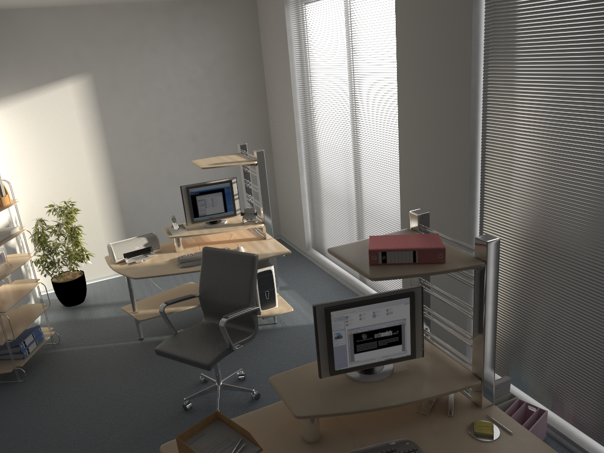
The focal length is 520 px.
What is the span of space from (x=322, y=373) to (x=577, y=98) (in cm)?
189

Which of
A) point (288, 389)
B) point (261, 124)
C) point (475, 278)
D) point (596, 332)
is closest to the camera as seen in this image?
point (475, 278)

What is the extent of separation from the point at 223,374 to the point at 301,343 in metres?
0.72

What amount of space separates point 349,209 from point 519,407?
2.49m

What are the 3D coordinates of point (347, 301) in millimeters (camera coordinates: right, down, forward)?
(204, 332, 2331)

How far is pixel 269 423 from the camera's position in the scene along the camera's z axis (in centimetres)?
246

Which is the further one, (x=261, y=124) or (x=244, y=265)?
(x=261, y=124)

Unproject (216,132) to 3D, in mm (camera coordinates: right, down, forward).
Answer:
(-1034, -1134, 6304)

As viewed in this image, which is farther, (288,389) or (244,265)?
(244,265)

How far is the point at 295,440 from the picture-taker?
234 centimetres

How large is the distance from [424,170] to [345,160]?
4.46 feet

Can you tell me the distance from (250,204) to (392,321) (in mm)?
3034

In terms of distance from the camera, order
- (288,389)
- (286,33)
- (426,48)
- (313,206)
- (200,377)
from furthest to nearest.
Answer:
(313,206)
(286,33)
(200,377)
(426,48)
(288,389)

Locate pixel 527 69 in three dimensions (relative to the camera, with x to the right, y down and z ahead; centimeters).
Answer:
(126, -88, 293)

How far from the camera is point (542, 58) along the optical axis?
282cm

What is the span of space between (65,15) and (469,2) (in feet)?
13.6

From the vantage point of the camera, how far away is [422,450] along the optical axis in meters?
2.19

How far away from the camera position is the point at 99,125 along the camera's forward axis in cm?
574

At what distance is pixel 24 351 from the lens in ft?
14.3

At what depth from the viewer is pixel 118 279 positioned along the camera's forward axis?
20.2 feet

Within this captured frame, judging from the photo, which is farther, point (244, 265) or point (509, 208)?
point (244, 265)

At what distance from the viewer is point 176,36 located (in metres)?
5.84

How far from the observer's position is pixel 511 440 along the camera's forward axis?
223cm
